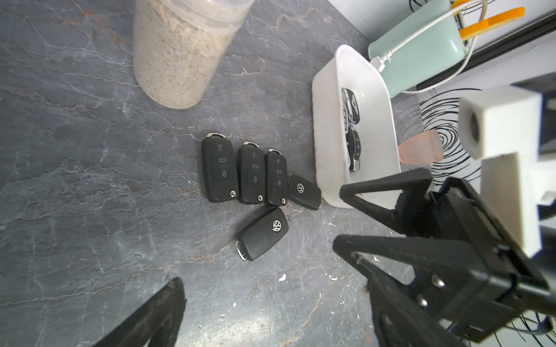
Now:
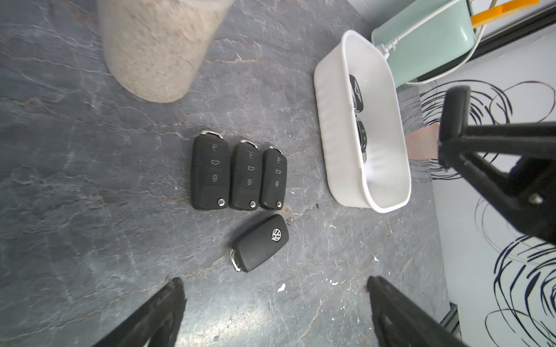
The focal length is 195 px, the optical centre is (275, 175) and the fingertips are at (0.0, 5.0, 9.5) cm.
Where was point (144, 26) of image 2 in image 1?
[170, 47]
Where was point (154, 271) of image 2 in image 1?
[169, 252]
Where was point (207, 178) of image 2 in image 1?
[217, 174]
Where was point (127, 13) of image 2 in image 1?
[158, 37]
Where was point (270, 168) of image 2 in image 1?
[272, 168]
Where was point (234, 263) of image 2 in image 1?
[240, 252]
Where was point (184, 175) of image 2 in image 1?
[196, 171]
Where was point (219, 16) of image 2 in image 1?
[228, 37]
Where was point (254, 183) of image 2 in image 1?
[260, 180]
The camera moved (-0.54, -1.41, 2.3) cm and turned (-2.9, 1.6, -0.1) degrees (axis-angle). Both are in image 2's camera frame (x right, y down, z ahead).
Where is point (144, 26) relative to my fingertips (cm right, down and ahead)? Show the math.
Match in image 1: (170, 47)
Lens distortion: small, but non-square pixels can throw off triangulation
Depth by eye ≈ 10.0 cm
Right of the camera ≈ -6.8 cm
Down from the camera ≈ -7.2 cm
From the fingertips = (right, down, depth) − fingertips = (-6.8, -7.2, 10.0) − (0.0, 5.0, 9.5) = (-6.8, -12.2, 0.5) cm
Between the fingers? no
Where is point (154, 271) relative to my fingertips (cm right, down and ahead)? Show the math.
Match in image 1: (169, 252)
Lens distortion: small
Corrected for the turn = (169, 252) rotated by (2.9, -1.6, 0.1) degrees = (164, 242)
Disparity in y = 242 − 271 = -29 px
Pixels from centre = 242 − 175 = 67 px
Depth = (focal length × move down − pixels from centre × move ahead) / disparity = (195 × (-1.41) − 67 × 2.3) / (-29) = (-274.95 − 154.1) / (-29) = -429.05 / (-29) = 14.8 cm
Right of the camera ≈ -9.3 cm
Down from the camera ≈ 6.8 cm
From the fingertips = (right, down, depth) − fingertips = (-9.3, 6.8, 14.8) − (0.0, 5.0, 9.5) = (-9.3, 1.8, 5.3) cm
Between the fingers? no
